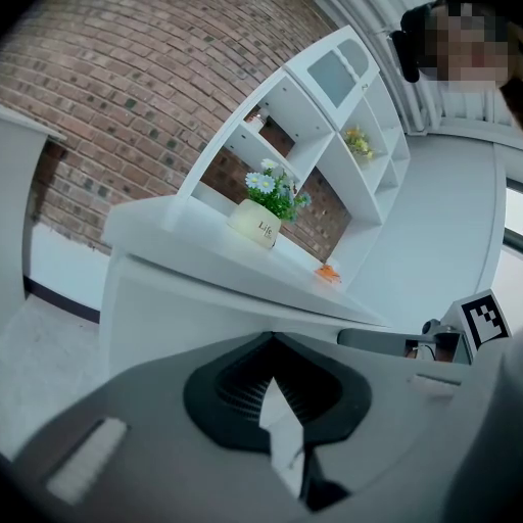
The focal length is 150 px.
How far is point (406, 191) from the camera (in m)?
1.069
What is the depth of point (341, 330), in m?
0.176
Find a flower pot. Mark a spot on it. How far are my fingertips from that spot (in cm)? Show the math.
Where the fingertips would meet: pixel (283, 330), depth: about 11.0 cm
Flower pot: pixel (250, 219), depth: about 32.5 cm
Forward = object depth - fingertip depth = 32.5 - 11.0 = 21.5 cm
Right of the fingertips: about -5.5 cm
Down from the fingertips: about -14.0 cm
Distance = sqrt(forward^2 + right^2 + down^2) = sqrt(21.5^2 + (-5.5)^2 + (-14.0)^2) = 26.2 cm
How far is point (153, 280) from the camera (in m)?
0.062
